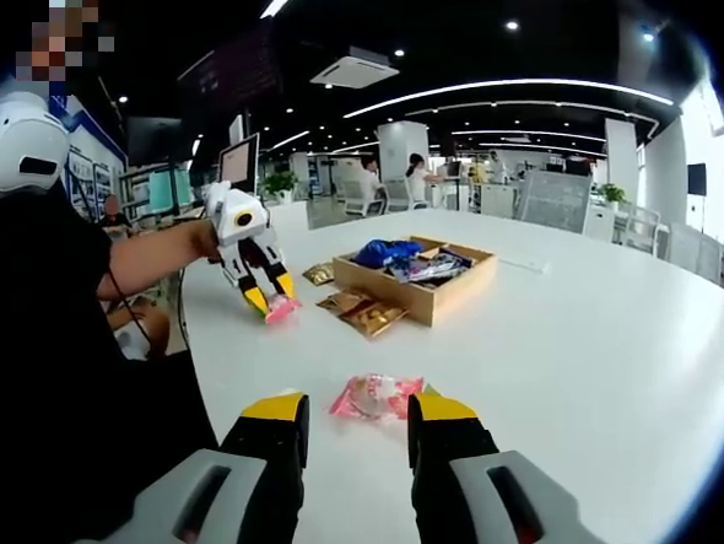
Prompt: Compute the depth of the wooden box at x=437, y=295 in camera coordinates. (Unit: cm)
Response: Approx. 28.9 centimeters.

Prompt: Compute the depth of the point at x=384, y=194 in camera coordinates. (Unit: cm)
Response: Approx. 354.5 centimeters.

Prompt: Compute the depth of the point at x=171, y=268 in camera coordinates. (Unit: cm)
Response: Approx. 35.7 centimeters.

